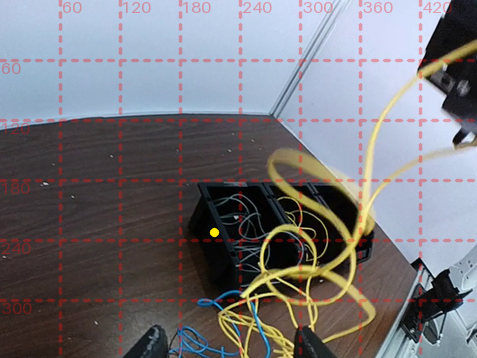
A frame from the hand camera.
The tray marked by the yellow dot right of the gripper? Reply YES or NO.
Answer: NO
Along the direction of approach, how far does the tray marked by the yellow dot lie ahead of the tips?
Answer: About 25.8 centimetres along the axis.
